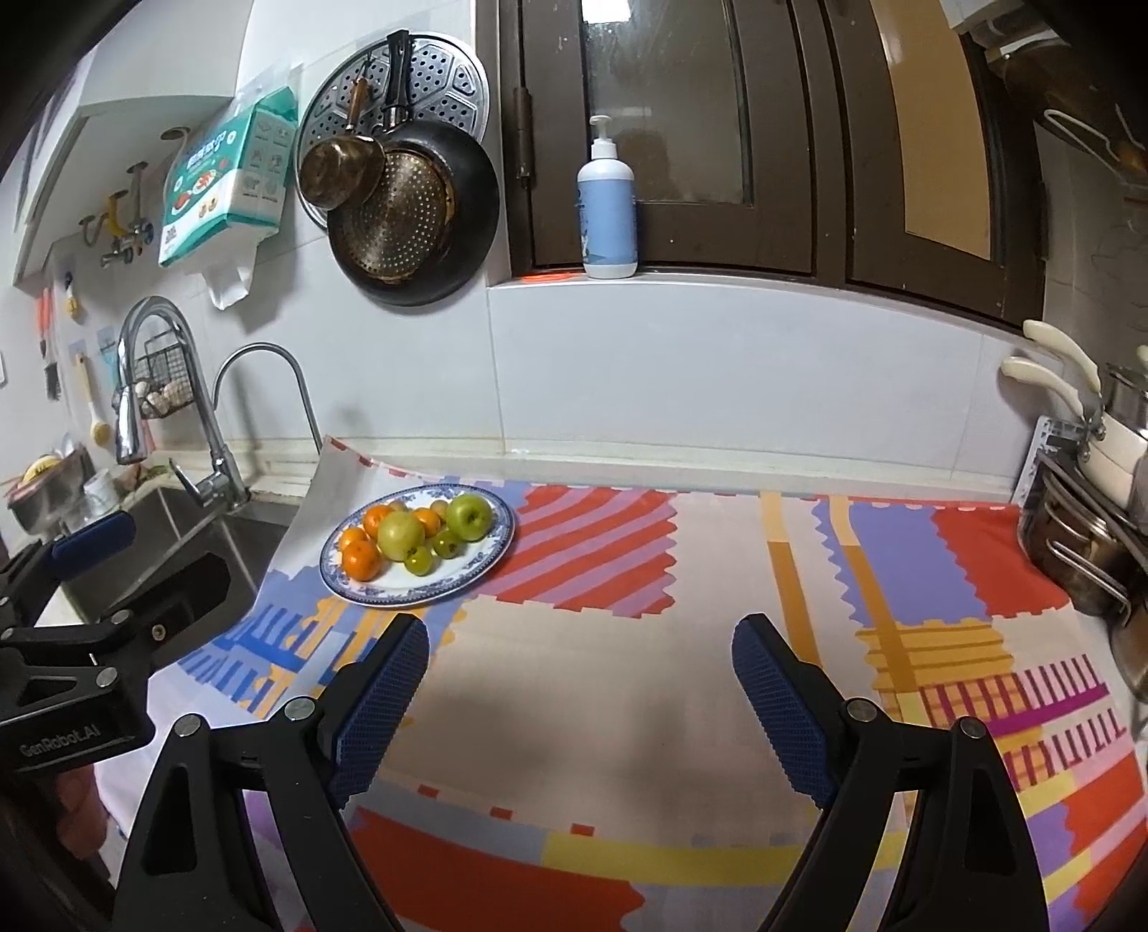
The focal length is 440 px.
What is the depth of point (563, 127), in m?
0.39
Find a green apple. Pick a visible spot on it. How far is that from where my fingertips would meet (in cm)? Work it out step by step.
Where the fingertips would meet: pixel (584, 615), depth ~ 12.9 cm
Green apple: pixel (468, 515), depth ~ 43.9 cm
Forward = object depth - fingertip depth = 43.9 - 12.9 = 31.0 cm
Right of the fingertips ~ -11.6 cm
Down from the fingertips ~ -1.4 cm
Total distance = sqrt(forward**2 + right**2 + down**2) = sqrt(31.0**2 + (-11.6)**2 + (-1.4)**2) = 33.1 cm
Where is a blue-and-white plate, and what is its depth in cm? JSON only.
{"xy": [396, 587], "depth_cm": 39.4}
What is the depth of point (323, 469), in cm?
48.7
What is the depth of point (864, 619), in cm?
32.5
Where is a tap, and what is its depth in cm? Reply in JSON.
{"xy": [224, 483], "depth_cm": 55.9}
